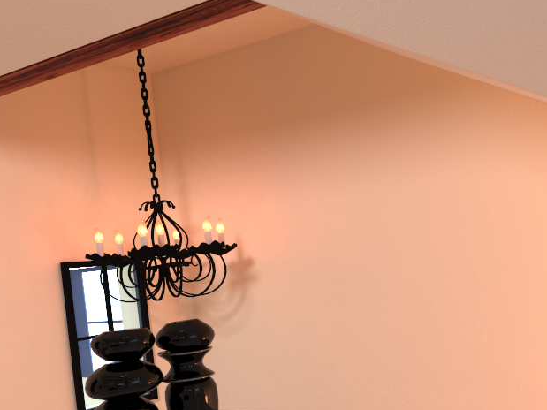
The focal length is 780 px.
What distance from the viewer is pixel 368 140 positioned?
308 cm

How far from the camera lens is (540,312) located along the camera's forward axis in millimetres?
2685

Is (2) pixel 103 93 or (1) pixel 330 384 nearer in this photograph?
(1) pixel 330 384

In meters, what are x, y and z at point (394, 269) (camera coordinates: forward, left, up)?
(3.00, -0.46, -0.25)

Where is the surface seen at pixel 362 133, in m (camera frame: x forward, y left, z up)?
(3.09, -0.35, 0.27)

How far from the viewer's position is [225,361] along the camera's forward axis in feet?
11.4

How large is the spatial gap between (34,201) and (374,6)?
6.14 ft

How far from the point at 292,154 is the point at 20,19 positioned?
149 cm

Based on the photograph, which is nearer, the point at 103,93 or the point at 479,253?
the point at 479,253

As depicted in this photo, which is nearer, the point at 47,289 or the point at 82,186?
the point at 47,289

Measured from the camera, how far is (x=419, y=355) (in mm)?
2943

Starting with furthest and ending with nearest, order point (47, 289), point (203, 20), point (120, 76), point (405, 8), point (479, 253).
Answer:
point (120, 76) → point (47, 289) → point (479, 253) → point (203, 20) → point (405, 8)

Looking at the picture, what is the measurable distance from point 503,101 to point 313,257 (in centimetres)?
96

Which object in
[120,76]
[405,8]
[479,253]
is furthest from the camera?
[120,76]

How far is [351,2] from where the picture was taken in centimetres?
167

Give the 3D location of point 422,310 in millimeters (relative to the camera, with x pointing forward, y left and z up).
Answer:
(2934, -562, -398)

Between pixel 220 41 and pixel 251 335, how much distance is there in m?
1.26

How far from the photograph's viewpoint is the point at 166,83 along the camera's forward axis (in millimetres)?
3696

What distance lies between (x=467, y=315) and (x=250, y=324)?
3.26 ft

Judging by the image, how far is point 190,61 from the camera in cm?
361

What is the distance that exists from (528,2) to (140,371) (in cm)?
101

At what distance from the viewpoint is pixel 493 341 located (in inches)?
109

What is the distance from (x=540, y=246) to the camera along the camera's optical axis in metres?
2.69
